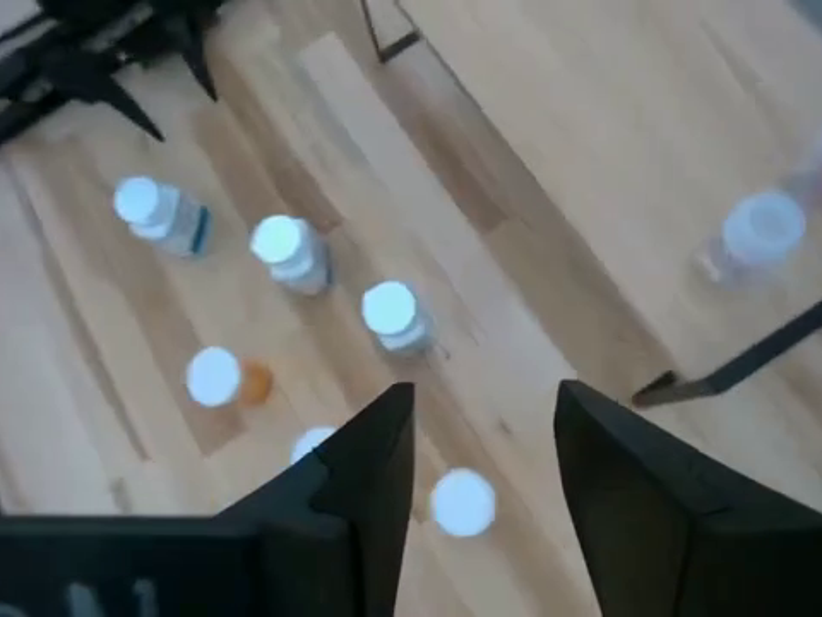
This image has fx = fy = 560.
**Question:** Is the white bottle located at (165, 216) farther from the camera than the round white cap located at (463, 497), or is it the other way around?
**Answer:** the white bottle

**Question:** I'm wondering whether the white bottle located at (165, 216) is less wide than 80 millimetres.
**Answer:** yes

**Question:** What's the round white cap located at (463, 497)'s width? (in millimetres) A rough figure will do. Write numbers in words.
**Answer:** forty-three millimetres

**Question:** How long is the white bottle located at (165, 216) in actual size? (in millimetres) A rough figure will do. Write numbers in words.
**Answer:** eighty-six millimetres

